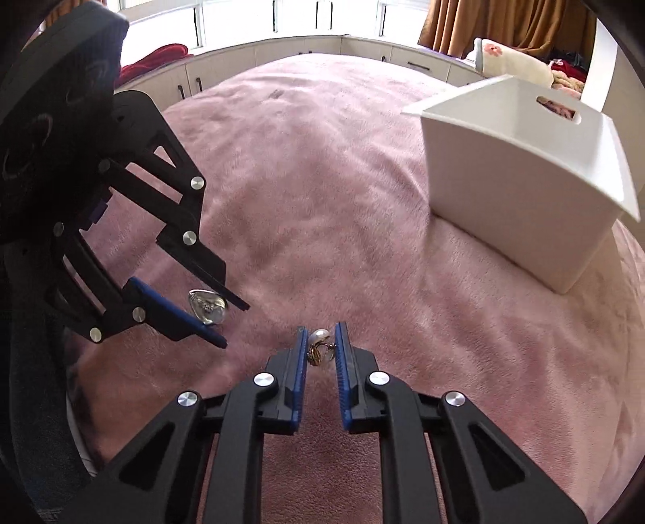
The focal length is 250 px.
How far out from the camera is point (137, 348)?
0.430 feet

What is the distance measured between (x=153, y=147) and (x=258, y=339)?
0.12m

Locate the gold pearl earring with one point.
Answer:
(315,346)

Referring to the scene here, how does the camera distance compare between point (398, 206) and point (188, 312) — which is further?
point (398, 206)

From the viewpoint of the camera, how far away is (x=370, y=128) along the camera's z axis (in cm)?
25.9

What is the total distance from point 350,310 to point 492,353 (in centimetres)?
9.3

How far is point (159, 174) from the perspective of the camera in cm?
9.6

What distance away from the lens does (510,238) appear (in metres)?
0.14

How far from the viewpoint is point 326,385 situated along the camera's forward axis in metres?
0.12

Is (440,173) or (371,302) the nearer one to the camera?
(371,302)

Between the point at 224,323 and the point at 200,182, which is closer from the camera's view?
the point at 200,182

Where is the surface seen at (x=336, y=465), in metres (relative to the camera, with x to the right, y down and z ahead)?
(0.007, 0.098, 0.094)

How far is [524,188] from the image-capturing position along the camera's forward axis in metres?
0.11

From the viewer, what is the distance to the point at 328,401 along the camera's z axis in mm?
116

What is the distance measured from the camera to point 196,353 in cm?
13.4

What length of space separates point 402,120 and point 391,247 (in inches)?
8.61

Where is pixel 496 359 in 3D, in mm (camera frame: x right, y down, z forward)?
(102, 54, 111)

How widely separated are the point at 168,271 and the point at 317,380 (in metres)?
0.13
